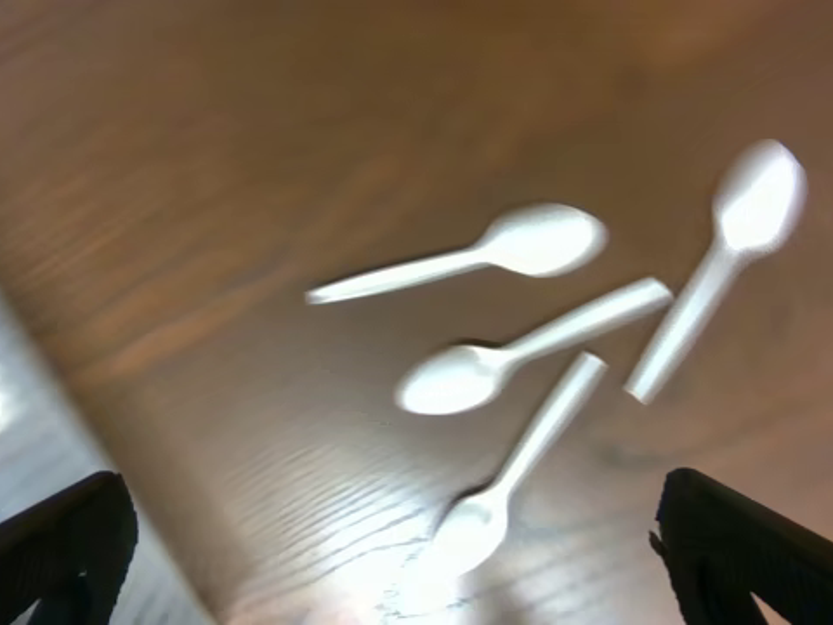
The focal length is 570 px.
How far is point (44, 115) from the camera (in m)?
0.323
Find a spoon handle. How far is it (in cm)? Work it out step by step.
Location: (573, 389)
Edge pixels: (501, 494), (596, 357)
Size in the image = sqrt((596 - 501)**2 + (494 - 357)**2) = 167 px
Actual size ~ 10.3 cm
Distance = focal length * actual size / size in the image = 570 * 10.3 / 167 = 35.2 cm
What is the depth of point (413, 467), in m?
0.350
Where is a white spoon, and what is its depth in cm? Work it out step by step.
Location: (453, 382)
Edge pixels: (396, 400), (664, 305)
Size in the image = sqrt((664 - 396)**2 + (400 - 305)**2) = 284 px
Actual size ~ 17.2 cm
Distance = focal length * actual size / size in the image = 570 * 17.2 / 284 = 34.5 cm
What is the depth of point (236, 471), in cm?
35.0
